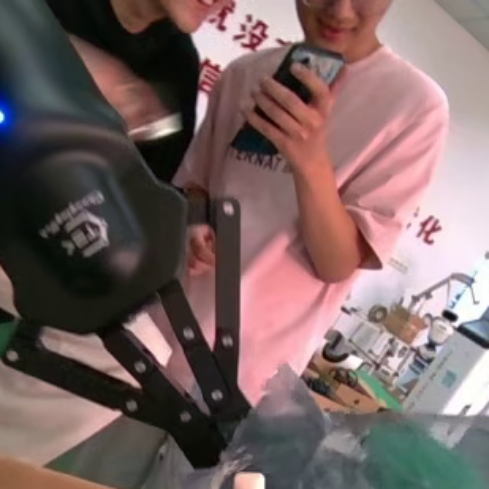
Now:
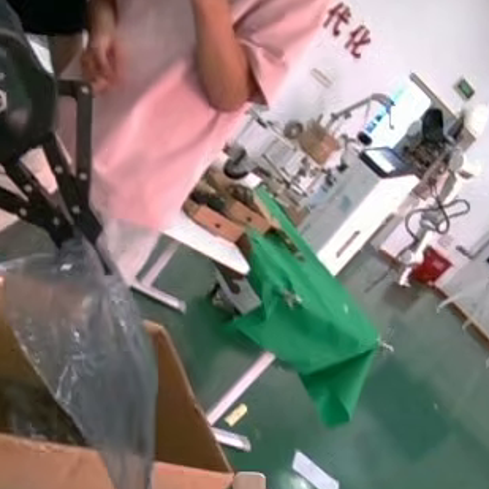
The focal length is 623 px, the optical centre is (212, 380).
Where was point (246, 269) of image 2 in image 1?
[362, 456]
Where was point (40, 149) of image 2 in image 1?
[157, 307]
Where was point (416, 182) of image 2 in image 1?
out of view
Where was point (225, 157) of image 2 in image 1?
[324, 340]
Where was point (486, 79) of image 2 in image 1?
out of view
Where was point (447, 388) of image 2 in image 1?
out of view
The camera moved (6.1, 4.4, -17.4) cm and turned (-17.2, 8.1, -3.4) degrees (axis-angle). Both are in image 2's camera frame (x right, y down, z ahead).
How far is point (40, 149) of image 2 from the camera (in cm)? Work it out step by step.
In image 1: (157, 307)
Lens distortion: small
Corrected for the turn = (157, 307) rotated by (17.2, -8.1, 3.4) degrees = (68, 93)
Parallax in y = 93 − 149 = -56 px
Pixels from centre = 93 − 380 = -287 px
Depth = (focal length × move down − pixels from centre × move ahead) / parallax = (623 × 4.4 − (-287) × (-17.4)) / (-56) = (2741.2 − 4993.8) / (-56) = -2252.6 / (-56) = 40.2 cm
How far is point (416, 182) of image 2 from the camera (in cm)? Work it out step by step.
In image 1: out of view, so can't triangulate
Estimated depth ≈ 310.1 cm
